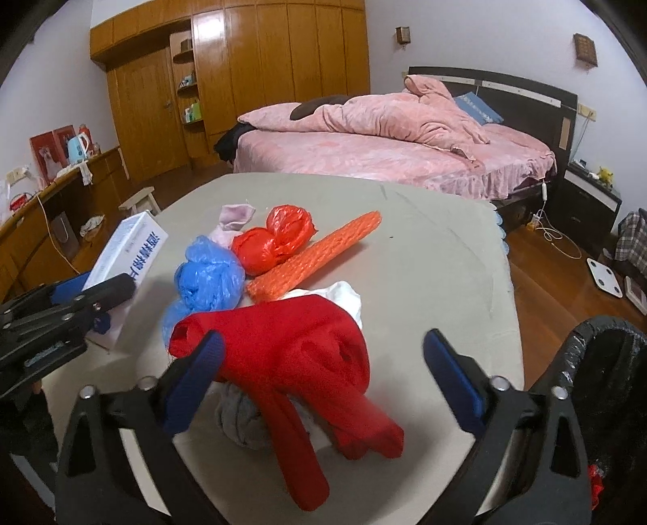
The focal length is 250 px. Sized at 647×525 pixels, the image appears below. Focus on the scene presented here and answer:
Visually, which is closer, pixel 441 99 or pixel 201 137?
pixel 441 99

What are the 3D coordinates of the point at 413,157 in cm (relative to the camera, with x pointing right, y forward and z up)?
(29.2, 72.2, 35.3)

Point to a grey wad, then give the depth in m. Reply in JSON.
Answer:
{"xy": [238, 416], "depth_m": 0.103}

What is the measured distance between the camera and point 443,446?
0.107 metres

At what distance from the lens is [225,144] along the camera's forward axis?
1525 millimetres

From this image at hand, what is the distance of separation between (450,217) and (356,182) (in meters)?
0.177

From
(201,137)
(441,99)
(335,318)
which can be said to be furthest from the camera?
(201,137)

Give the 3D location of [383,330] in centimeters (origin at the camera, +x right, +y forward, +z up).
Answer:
(4.5, 18.4, -5.0)

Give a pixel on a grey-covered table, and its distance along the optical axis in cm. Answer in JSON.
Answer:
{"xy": [424, 258], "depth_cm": 24.6}

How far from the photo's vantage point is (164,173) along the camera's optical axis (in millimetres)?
2848

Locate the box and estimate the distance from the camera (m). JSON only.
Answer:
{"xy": [129, 250], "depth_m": 0.134}

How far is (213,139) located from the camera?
2.511 m

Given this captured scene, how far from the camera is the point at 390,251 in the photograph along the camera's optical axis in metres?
0.258

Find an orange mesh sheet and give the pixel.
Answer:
[319, 250]

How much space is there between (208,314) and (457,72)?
9.040 feet

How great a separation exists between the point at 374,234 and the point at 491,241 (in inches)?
6.24

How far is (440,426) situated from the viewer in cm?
11.9

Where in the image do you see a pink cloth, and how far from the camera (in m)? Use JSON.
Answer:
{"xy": [234, 218], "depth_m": 0.265}

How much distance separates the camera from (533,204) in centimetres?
108.0

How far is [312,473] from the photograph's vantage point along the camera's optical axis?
8.8 cm

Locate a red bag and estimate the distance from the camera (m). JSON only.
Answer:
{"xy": [275, 238], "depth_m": 0.226}

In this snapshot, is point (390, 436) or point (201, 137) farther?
point (201, 137)

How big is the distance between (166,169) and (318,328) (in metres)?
3.763
